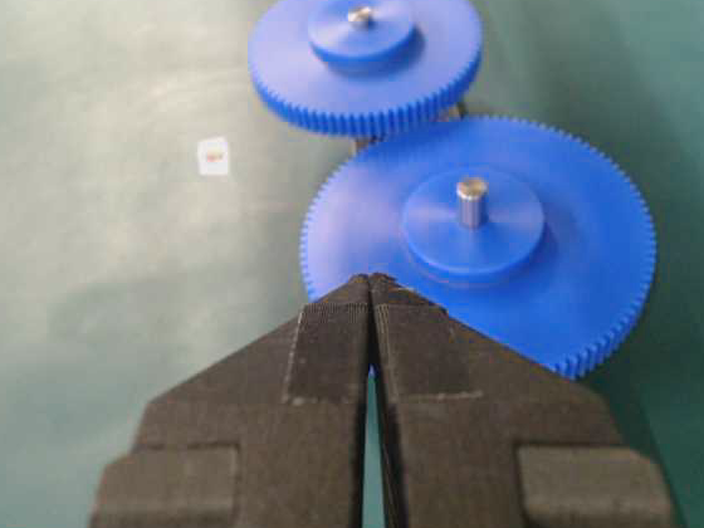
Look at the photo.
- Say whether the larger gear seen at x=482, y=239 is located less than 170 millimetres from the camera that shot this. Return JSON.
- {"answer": false}
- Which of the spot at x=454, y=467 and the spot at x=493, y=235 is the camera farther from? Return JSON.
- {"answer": "spot at x=493, y=235"}
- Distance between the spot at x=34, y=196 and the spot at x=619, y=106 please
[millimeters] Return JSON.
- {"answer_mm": 348}
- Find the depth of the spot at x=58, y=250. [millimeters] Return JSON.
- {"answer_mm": 462}
